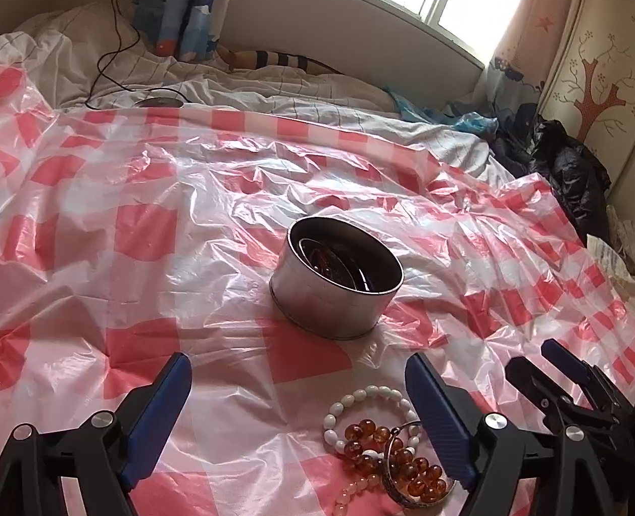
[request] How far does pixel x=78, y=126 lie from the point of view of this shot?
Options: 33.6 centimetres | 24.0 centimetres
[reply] 33.6 centimetres
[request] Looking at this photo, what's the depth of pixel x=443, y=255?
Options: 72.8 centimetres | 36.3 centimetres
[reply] 36.3 centimetres
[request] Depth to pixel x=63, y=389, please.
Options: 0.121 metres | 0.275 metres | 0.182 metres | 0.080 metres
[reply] 0.121 metres
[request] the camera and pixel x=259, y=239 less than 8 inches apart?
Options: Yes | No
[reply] No
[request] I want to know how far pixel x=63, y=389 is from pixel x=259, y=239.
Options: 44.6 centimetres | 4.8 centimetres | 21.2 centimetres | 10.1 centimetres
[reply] 21.2 centimetres
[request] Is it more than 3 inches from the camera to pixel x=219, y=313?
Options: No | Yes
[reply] Yes
